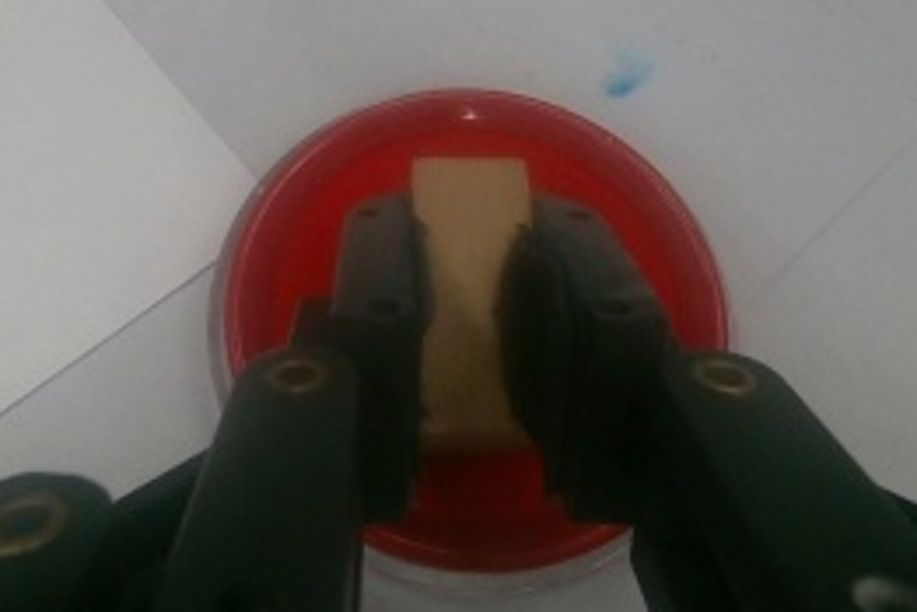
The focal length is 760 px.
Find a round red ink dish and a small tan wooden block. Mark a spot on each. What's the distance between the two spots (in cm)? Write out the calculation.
Round red ink dish: pixel (484, 536), depth ≈ 10.0 cm
Small tan wooden block: pixel (470, 194), depth ≈ 10.0 cm
Difference in the image plane ≈ 4.5 cm
Depth difference = 10.0 - 10.0 = 0.0 cm
Total distance = sqrt(difference in the image plane^2 + depth difference^2) = sqrt(4.5^2 + 0.0^2) = 4.5 cm
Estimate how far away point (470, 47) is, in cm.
15.2
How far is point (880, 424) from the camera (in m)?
0.12
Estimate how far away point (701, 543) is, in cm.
6.3
